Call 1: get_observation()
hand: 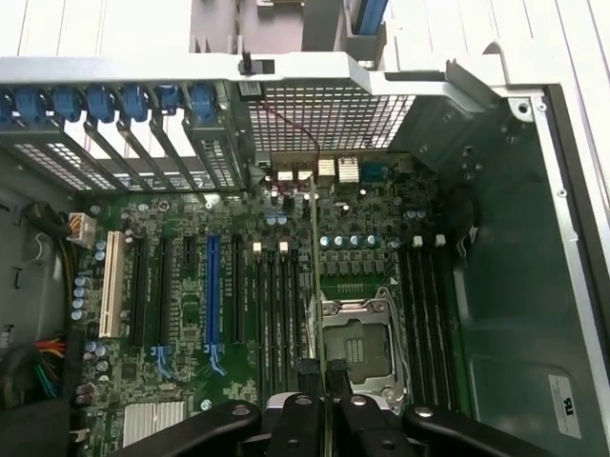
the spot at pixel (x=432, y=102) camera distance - 9.2 inches
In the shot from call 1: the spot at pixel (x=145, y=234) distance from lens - 12.8 inches
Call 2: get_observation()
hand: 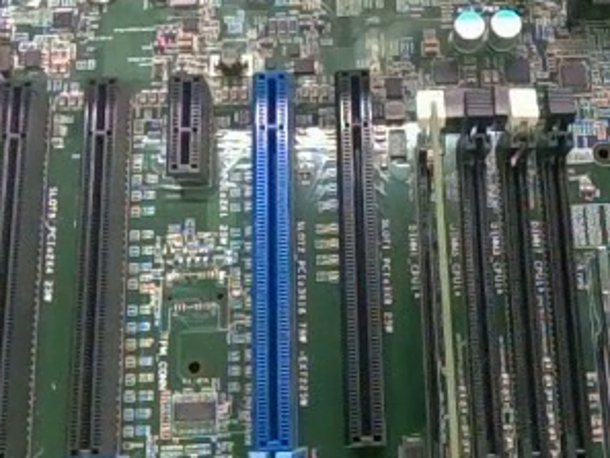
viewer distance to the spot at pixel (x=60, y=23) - 8.6 inches
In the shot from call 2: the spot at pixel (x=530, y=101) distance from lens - 7.2 inches
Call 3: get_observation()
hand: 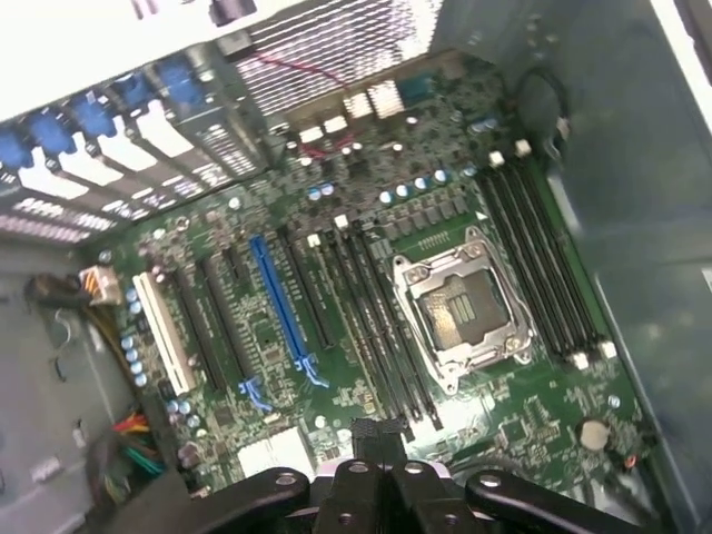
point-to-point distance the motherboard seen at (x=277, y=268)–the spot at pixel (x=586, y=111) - 8.4 inches
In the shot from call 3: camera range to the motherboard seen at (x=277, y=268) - 12.1 inches
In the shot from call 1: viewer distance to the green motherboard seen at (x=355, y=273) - 12.6 inches
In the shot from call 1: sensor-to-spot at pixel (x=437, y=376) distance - 11.9 inches
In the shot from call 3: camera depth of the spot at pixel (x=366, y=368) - 11.9 inches
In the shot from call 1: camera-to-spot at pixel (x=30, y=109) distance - 8.6 inches
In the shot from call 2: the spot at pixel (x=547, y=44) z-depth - 8.1 inches
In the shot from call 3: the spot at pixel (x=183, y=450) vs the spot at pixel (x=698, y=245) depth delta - 3.8 inches
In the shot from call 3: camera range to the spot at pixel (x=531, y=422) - 11.9 inches
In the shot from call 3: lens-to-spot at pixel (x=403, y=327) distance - 12.0 inches
